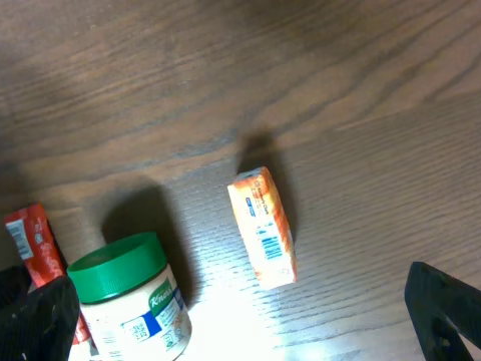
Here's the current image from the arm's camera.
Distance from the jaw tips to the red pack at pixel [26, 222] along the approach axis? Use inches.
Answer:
6.0 inches
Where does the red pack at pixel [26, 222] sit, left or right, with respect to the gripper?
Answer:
Left
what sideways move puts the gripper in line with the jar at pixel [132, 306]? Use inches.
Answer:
Left by 2.6 inches
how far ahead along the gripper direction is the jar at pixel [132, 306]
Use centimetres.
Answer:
8.3 centimetres
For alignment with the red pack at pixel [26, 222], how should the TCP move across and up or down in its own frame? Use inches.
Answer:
Left by 6.7 inches, down by 2.8 inches
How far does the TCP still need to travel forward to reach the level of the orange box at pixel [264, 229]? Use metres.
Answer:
0.103 metres
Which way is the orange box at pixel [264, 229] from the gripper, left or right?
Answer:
Right
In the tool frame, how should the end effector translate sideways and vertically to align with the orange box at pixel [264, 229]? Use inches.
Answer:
Right by 0.7 inches, down by 1.7 inches
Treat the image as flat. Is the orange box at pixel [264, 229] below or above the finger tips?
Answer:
Above
